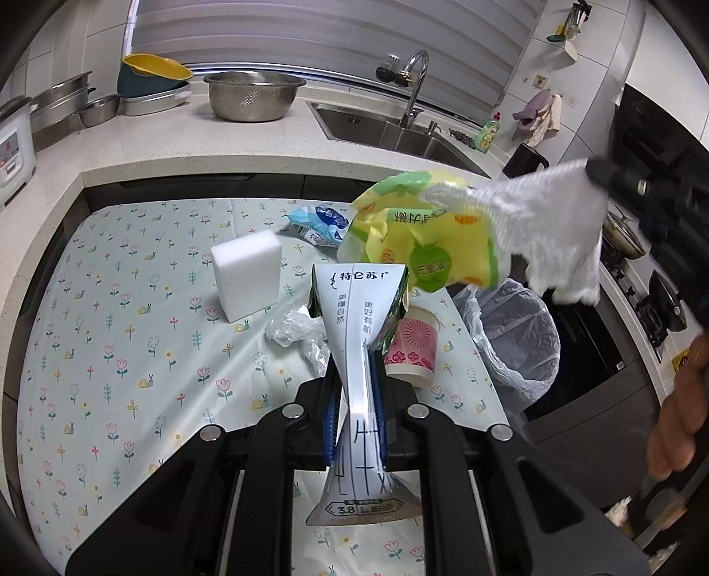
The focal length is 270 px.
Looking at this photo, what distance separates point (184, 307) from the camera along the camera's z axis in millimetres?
291

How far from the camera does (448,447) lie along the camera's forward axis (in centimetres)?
6.1

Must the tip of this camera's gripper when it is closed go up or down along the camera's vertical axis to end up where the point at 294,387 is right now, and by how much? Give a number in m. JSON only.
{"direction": "down", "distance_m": 0.071}

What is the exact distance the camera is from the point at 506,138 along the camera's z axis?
3.459 ft

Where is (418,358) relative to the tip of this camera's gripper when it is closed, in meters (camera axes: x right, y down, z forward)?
(0.069, 0.042, 0.155)

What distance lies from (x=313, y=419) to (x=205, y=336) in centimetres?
25.5

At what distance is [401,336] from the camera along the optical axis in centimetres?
29.5

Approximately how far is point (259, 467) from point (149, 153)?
0.578 m

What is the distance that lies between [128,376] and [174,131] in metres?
0.545

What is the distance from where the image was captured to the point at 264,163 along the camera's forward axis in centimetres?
46.1

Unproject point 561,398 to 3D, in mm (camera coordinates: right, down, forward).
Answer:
(926, 498, 893)

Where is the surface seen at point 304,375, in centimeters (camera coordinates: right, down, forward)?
(-5.6, 9.6, 28.5)

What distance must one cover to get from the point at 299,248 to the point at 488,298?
0.406 meters

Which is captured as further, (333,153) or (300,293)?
(333,153)

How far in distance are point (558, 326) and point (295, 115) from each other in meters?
1.273

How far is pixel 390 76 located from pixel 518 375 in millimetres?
823

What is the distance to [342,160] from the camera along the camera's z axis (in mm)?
512

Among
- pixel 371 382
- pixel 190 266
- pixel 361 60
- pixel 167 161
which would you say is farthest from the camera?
pixel 361 60

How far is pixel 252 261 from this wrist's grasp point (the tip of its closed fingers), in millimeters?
167

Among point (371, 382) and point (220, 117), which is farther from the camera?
point (220, 117)

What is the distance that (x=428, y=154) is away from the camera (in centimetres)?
101.1

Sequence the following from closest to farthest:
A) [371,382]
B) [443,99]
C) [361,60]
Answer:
[371,382]
[361,60]
[443,99]

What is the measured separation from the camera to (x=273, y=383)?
268 millimetres

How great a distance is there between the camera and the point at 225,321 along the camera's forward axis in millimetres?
297

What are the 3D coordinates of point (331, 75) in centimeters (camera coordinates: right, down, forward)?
(-9.3, -82.1, 81.5)

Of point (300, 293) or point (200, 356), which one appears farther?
point (300, 293)

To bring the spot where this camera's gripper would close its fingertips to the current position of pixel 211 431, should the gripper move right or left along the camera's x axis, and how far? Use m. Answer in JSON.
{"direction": "left", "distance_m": 0.044}
